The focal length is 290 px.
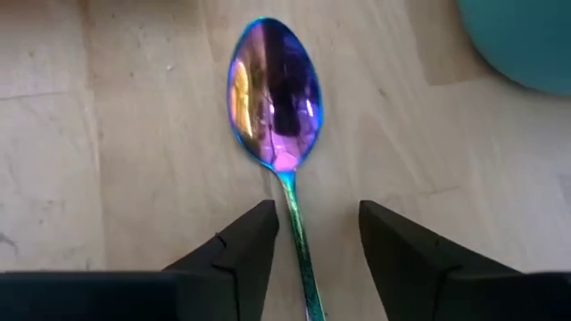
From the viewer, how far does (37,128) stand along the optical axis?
10.0 cm

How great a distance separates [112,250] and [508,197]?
0.149 meters

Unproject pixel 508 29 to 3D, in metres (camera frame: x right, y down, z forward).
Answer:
(0.084, -0.050, 0.108)

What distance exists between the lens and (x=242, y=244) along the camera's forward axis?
0.069 meters

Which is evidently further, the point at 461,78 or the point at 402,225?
the point at 461,78

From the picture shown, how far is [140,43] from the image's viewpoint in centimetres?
10.9

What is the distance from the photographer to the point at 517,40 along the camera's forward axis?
0.108m

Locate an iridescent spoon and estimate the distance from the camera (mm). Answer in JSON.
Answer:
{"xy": [274, 98], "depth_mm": 103}

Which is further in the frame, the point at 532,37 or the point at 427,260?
the point at 532,37

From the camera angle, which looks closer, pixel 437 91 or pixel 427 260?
pixel 427 260

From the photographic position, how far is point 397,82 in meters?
0.118

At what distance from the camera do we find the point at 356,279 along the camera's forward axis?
102 millimetres

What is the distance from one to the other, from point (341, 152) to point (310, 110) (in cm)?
2.0

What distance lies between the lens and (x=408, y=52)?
121 mm

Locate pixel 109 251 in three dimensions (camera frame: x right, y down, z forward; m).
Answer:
(-0.060, 0.030, 0.096)

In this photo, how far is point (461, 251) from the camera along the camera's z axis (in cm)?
6.6

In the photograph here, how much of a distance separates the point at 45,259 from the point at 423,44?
0.533 feet

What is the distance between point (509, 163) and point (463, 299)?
0.091 metres
